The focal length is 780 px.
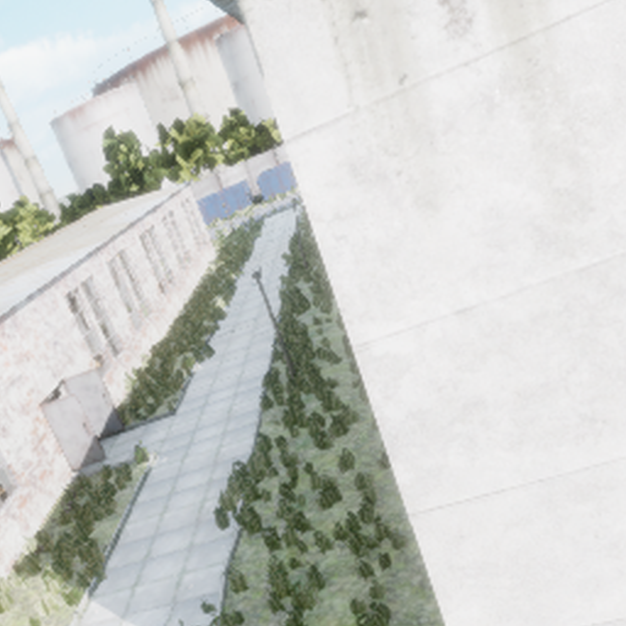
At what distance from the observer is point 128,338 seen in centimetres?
3116

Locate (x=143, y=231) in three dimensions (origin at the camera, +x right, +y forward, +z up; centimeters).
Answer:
(-840, 3894, 379)

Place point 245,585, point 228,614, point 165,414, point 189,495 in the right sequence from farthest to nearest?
point 165,414
point 189,495
point 245,585
point 228,614

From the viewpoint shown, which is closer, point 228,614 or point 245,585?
point 228,614

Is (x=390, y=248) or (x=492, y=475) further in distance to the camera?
(x=492, y=475)

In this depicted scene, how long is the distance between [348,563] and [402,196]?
8868 millimetres

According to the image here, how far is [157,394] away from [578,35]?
2284 cm

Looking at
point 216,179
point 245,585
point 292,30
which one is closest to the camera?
point 292,30

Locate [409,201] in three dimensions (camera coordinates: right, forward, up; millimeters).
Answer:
(549, 5316, 629)

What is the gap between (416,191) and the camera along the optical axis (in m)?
5.30

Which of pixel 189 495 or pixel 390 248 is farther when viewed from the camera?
pixel 189 495

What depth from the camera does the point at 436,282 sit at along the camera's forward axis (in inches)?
214

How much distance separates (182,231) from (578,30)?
142 feet

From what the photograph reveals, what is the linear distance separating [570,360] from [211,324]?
29823mm

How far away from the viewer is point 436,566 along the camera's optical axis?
595 cm

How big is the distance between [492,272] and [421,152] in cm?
87

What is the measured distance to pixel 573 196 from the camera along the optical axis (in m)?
5.31

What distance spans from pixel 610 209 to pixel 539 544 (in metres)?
2.34

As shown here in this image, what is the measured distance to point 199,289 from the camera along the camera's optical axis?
4213cm

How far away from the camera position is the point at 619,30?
5.11 meters

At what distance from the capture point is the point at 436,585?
19.7ft

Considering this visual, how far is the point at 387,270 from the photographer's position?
5413 mm

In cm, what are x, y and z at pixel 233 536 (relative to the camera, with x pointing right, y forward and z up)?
(-152, 1464, -432)
